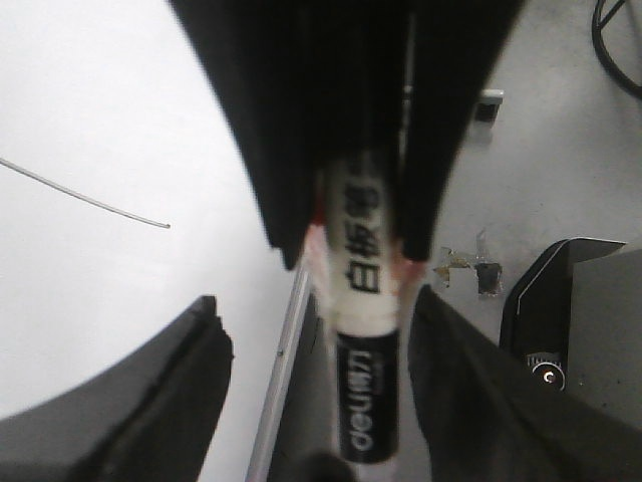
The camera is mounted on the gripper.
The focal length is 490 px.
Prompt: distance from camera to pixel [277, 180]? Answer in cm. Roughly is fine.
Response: 8 cm

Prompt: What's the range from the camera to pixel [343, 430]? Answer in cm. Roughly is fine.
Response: 10 cm

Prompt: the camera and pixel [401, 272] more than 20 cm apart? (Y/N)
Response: N

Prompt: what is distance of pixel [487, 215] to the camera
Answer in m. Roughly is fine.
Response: 1.08 m

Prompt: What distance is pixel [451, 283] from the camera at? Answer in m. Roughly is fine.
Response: 1.05 m

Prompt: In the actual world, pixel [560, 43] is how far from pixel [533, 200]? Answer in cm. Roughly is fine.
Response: 41 cm

